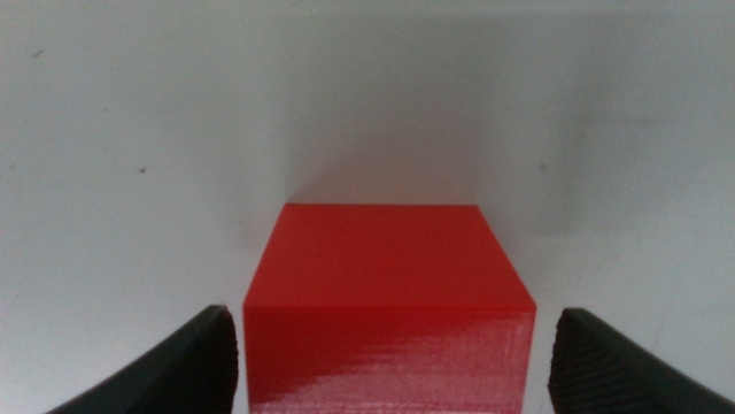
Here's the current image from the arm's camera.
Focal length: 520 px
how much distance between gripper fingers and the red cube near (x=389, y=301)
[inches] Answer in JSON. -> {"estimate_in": 1.0}
